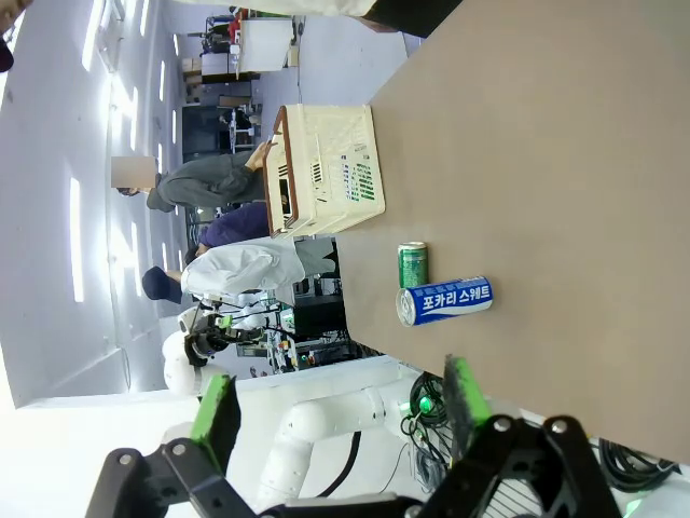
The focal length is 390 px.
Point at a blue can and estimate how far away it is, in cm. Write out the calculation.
Position in the image: (444, 302)
Opposite edges: (441, 282), (448, 318)
Apparent span = √((448 - 441)² + (318 - 282)²) = 37 px
Real span ≈ 4.8 cm
Depth = focal length · real span / apparent span = 390 · 4.8 / 37 = 50.6 cm
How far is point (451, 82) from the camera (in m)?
0.541
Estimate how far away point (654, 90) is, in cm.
24.0
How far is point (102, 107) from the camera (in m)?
3.449
